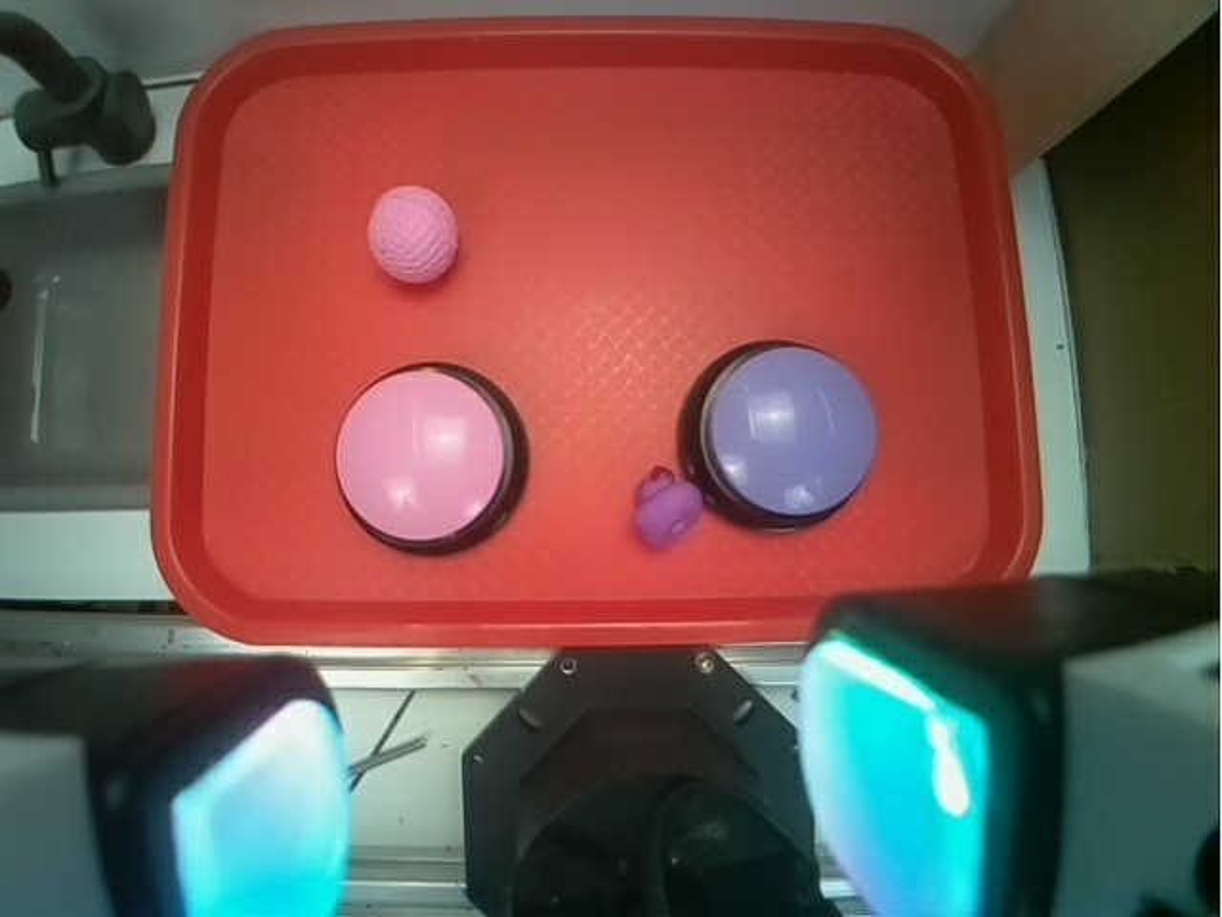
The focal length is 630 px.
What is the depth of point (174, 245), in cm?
29.2
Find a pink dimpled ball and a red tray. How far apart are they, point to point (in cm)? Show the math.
Pink dimpled ball: at (415, 234), depth ≈ 27.1 cm
Red tray: at (575, 134), depth ≈ 31.2 cm
Gap in the image plane ≈ 9.6 cm
Depth gap = 31.2 - 27.1 = 4.1 cm
Total distance = √(gap in the image plane² + depth gap²) = √(9.6² + 4.1²) = 10.4 cm
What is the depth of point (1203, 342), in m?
0.246
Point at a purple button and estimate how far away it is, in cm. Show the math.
Position in the image: (787, 423)
Edges: (732, 364), (842, 504)
Size in pixels = √((842 - 732)² + (504 - 364)²) = 178 px
Physical size ≈ 7.5 cm
Distance = focal length × physical size / size in pixels = 630 × 7.5 / 178 = 26.5 cm
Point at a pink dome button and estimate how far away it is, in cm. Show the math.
Position in the image: (422, 453)
Edges: (431, 365), (431, 553)
Size in pixels = 553 - 365 = 188 px
Physical size ≈ 7.9 cm
Distance = focal length × physical size / size in pixels = 630 × 7.9 / 188 = 26.5 cm
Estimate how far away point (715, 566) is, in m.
0.293
